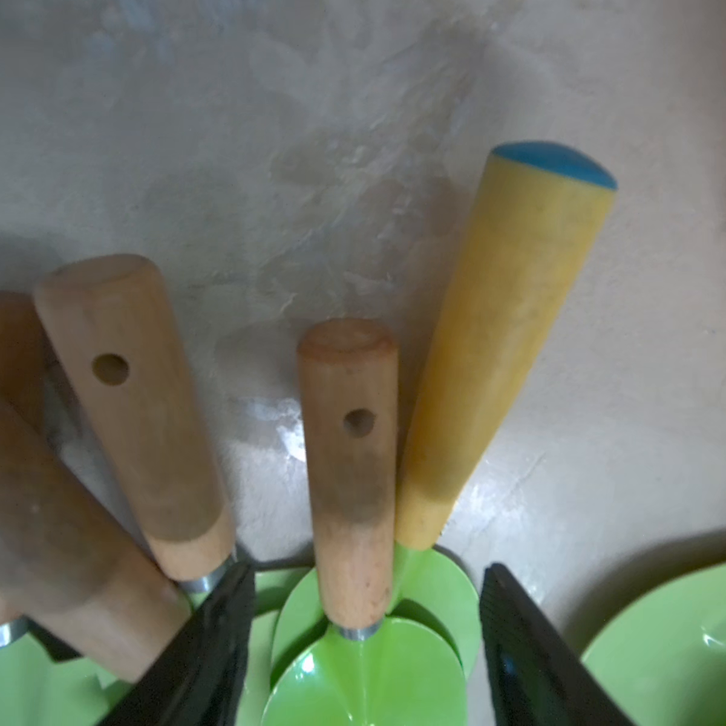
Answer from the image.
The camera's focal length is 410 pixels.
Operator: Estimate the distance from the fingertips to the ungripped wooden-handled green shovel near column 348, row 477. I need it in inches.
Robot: 1.0
